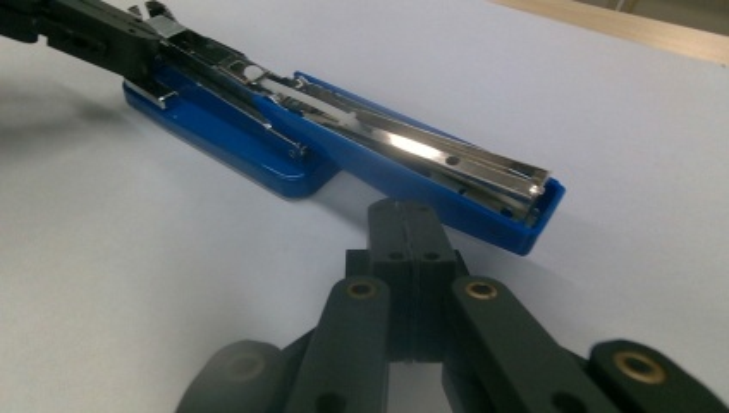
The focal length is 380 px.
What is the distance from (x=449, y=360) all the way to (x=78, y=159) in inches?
7.28

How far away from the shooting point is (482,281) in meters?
0.070

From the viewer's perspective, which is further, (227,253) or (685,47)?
(685,47)

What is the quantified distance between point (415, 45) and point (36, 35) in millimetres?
189

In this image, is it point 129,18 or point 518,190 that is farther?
point 129,18

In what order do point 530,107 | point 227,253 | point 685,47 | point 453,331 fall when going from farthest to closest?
point 685,47 → point 530,107 → point 227,253 → point 453,331

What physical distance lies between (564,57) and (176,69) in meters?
0.217

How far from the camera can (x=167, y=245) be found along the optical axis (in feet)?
0.458

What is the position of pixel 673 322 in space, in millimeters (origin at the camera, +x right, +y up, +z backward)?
(99, -37, -118)

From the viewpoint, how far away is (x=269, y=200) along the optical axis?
6.04 inches

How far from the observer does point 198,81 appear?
0.169 meters

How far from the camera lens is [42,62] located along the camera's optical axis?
8.92 inches

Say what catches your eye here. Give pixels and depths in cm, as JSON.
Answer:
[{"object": "stapler", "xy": [413, 147], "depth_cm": 12.0}]

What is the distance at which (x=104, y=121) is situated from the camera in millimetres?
189

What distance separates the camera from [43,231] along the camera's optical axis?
0.474 feet

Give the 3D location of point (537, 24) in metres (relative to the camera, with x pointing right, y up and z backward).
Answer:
(0.118, 0.123, -0.252)

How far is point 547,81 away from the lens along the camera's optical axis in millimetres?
207
